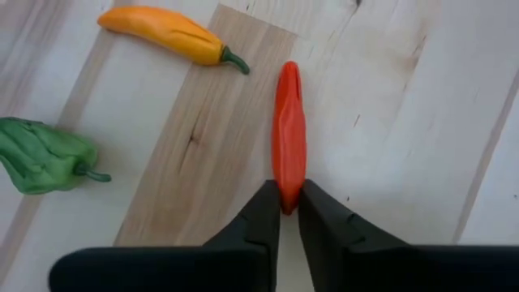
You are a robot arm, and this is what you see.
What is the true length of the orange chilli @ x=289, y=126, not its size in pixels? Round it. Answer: 6 centimeters
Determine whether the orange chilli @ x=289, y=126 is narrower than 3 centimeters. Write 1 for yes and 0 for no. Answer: 1
